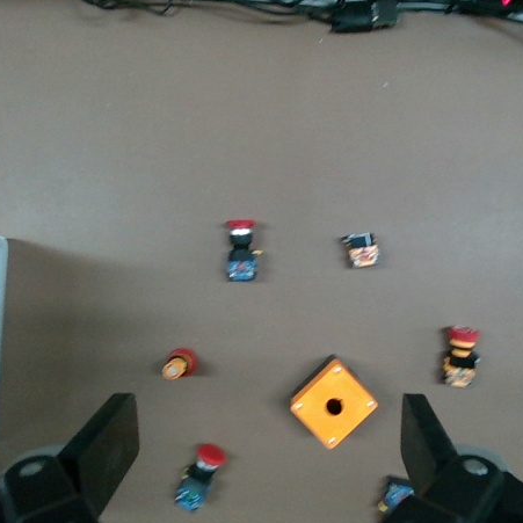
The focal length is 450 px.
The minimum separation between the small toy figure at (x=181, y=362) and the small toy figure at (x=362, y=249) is 23.9 cm.
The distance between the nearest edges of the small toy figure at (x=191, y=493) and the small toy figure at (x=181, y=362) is 9.8 cm.
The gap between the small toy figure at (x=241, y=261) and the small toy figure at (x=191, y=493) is 22.2 cm.
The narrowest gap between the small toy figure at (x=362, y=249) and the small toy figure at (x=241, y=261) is 10.5 cm.
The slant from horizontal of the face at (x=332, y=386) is 4°.
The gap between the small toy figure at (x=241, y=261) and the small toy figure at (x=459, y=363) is 26.0 cm.
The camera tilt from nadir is 5°.
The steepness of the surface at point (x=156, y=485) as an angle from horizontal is 0°.
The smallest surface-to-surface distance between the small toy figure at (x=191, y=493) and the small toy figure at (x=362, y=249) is 29.8 cm.
